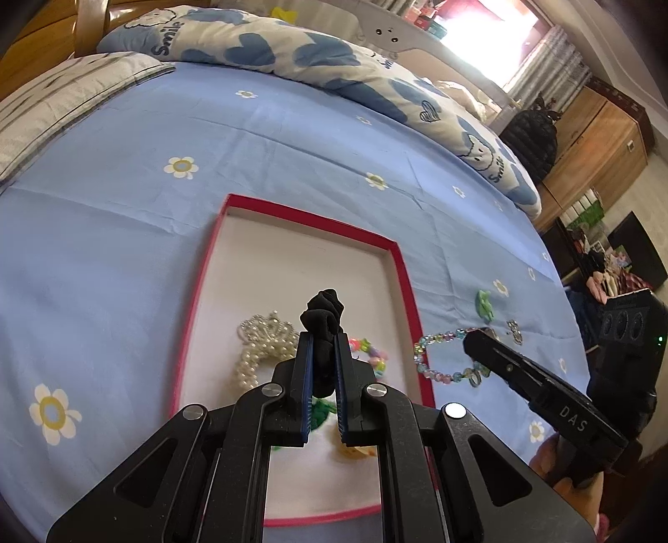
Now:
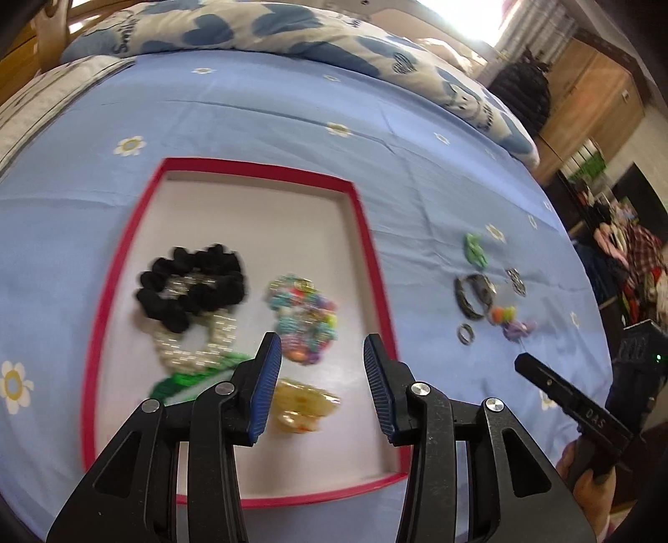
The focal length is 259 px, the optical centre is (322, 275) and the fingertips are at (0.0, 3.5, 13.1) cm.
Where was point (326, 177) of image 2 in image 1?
[374, 235]
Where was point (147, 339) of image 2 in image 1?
[222, 380]
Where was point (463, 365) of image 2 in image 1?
[471, 404]
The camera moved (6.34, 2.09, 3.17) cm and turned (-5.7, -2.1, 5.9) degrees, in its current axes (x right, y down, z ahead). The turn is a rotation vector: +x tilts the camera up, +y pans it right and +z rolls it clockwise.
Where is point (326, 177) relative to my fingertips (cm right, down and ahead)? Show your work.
In image 1: (374, 235)
Lens distortion: small
Corrected for the turn = (374, 235) rotated by (5.7, 2.1, -5.9) degrees = (379, 202)
Disparity in x = 379 - 326 = 53 px
Pixels from centre = 379 - 322 = 57 px
Depth = (focal length · move right - pixels from centre · move ahead) / disparity = (259 · 6.34 - 57 · 3.17) / 53 = (1642.06 - 180.69) / 53 = 1461.37 / 53 = 27.6 cm
Right of the camera ≈ 0.5 cm
Down from the camera ≈ -11.0 cm
From the fingertips = (right, down, depth) - fingertips = (0.5, -11.0, 27.6) - (0.0, 3.5, 13.1) = (0.5, -14.5, 14.5) cm
Would the fingertips close on that exact spot? no
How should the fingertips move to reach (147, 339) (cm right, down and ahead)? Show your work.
In image 1: (222, 380)
Lens distortion: too large to triangulate
Depth by eye ≈ 15.0 cm
Right of the camera ≈ -12.5 cm
Down from the camera ≈ 4.6 cm
From the fingertips = (right, down, depth) - fingertips = (-12.5, 4.6, 15.0) - (0.0, 3.5, 13.1) = (-12.5, 1.1, 1.9) cm
Would the fingertips close on that exact spot? no
